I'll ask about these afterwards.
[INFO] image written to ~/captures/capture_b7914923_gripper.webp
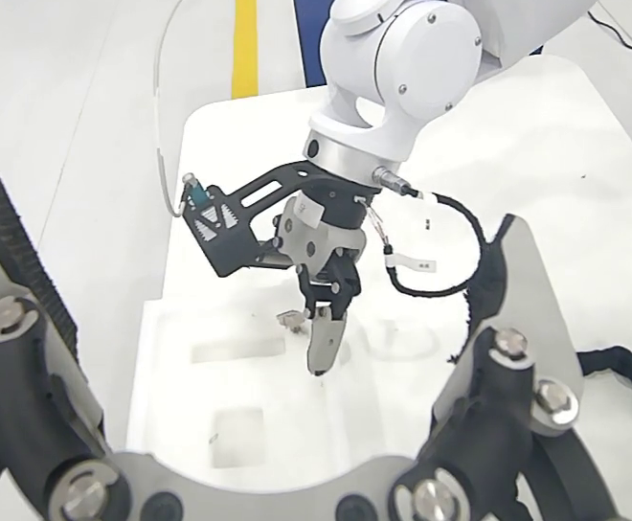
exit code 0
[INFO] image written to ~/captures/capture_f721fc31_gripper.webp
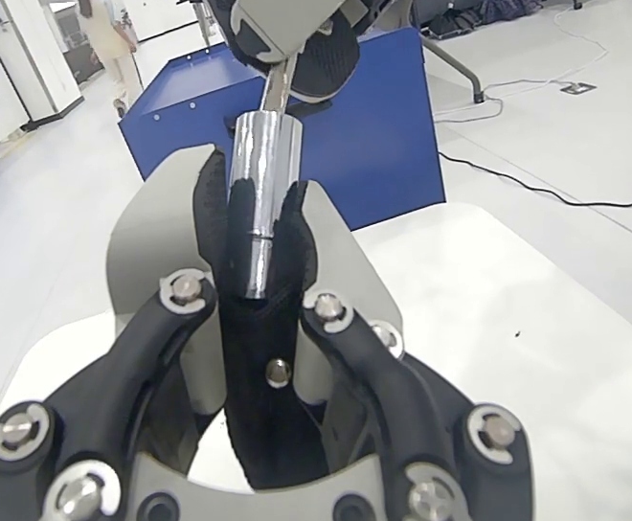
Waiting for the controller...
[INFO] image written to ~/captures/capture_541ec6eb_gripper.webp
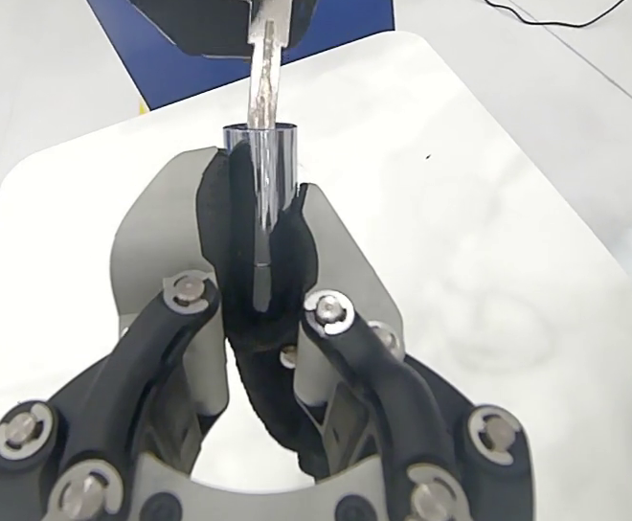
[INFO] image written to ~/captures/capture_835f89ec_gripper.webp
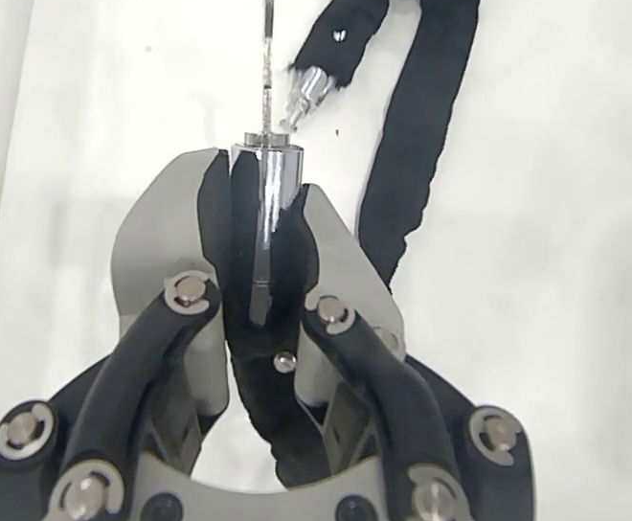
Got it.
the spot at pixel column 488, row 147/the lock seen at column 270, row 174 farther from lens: spot at pixel column 488, row 147
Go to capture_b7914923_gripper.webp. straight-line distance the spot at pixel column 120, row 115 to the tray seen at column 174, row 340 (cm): 141.9
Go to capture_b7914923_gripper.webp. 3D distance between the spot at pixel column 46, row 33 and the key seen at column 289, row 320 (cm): 226.7
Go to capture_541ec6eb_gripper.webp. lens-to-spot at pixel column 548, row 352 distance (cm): 34.6
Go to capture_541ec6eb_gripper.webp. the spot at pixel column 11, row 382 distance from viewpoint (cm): 36.5
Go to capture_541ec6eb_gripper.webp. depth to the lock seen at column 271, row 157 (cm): 10.7
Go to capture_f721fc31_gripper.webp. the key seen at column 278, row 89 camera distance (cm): 13.0
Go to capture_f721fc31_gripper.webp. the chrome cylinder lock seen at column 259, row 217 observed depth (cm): 12.0
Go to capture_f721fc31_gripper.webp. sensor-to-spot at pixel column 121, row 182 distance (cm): 288.7
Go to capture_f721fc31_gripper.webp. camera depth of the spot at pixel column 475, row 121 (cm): 231.6
